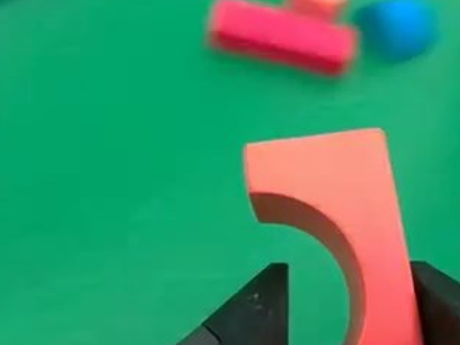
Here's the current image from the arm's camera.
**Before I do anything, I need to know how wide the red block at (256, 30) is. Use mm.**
27 mm.

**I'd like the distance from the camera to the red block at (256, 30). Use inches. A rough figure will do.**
10 in.

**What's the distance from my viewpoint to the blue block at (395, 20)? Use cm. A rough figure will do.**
28 cm.

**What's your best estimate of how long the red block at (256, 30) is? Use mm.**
78 mm.

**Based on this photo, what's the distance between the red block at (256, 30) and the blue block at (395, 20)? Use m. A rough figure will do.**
0.08 m.

